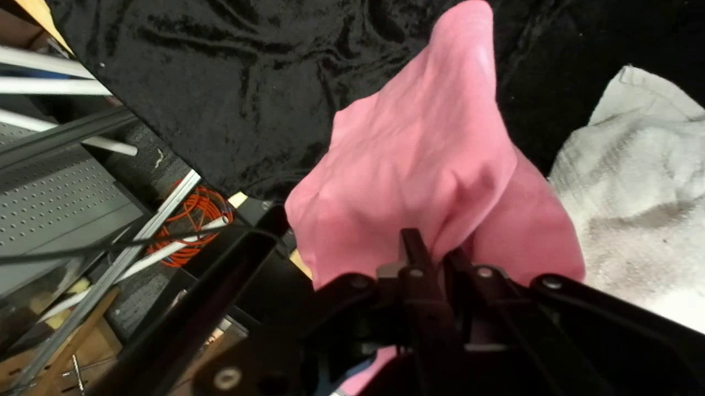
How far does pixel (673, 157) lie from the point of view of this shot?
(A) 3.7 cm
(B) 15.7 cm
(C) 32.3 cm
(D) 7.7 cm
C
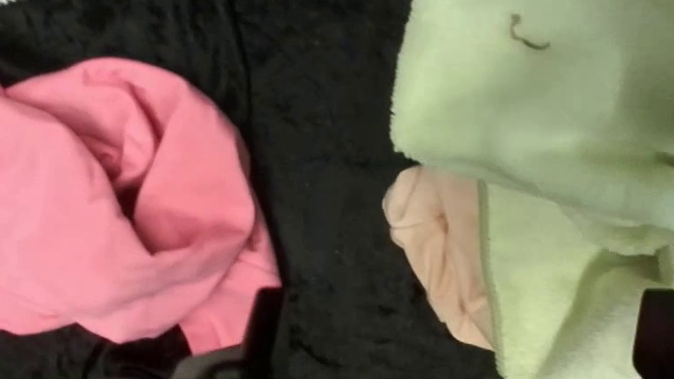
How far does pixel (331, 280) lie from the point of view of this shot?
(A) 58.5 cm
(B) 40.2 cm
B
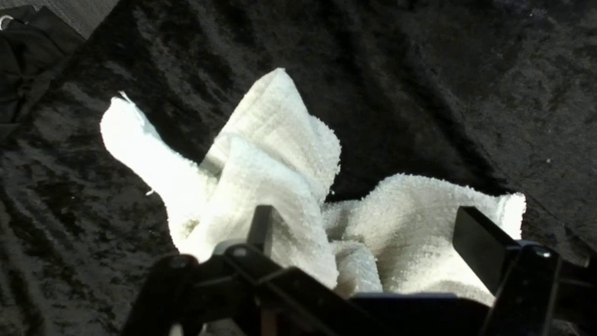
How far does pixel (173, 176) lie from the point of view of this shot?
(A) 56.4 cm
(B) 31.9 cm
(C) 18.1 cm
C
